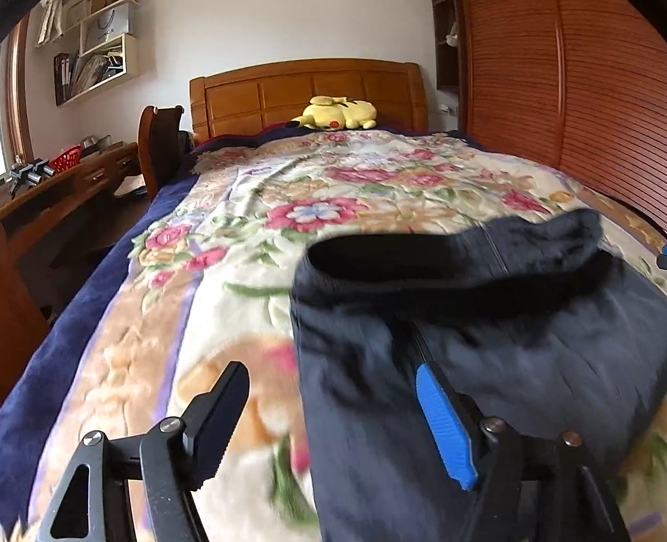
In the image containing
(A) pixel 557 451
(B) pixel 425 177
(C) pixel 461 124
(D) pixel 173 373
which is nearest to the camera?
(A) pixel 557 451

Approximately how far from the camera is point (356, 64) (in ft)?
4.721

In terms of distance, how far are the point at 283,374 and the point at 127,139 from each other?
191.0cm

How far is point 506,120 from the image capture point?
1125 millimetres

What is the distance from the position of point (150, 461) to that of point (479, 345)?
0.791 feet

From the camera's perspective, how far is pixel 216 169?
1.040 metres

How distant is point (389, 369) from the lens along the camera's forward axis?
20.1 centimetres

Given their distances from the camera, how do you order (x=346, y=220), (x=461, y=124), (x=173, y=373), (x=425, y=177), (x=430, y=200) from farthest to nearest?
(x=461, y=124) > (x=425, y=177) > (x=430, y=200) > (x=346, y=220) > (x=173, y=373)

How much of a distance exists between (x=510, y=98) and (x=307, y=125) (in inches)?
40.66

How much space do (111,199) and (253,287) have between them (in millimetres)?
1212

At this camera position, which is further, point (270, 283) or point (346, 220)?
point (346, 220)

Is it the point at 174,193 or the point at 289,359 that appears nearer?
the point at 289,359

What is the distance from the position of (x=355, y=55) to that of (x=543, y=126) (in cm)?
116.6

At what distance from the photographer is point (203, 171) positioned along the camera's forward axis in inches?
41.11

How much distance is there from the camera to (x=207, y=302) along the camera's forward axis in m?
0.341

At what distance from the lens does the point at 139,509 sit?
4.92 inches

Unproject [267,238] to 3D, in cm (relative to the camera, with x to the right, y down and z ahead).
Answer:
(-11.0, -5.5, 47.6)

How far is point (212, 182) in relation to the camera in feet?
2.899

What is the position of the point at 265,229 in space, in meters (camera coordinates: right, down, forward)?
(-0.122, -0.075, 0.511)

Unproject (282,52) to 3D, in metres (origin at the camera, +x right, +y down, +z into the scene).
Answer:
(-0.293, -1.305, 1.353)

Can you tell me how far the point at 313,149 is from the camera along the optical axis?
3.911 feet

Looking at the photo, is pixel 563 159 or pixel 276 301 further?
pixel 563 159

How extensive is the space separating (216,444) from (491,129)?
166.0 centimetres
